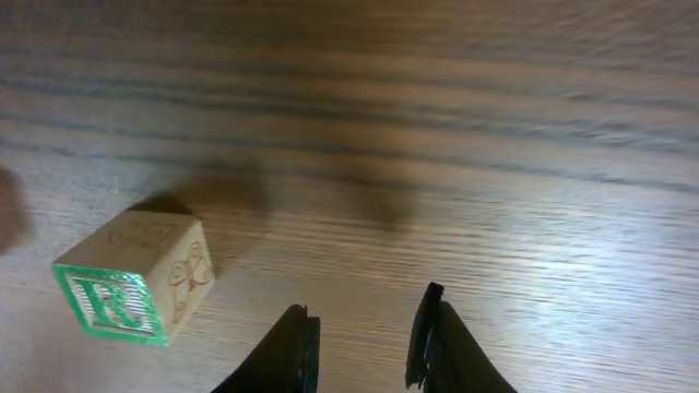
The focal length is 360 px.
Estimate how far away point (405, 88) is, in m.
0.093
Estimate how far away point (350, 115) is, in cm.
9.9
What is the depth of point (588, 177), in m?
0.096
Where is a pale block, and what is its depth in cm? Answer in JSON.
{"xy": [134, 276], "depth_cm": 10.0}
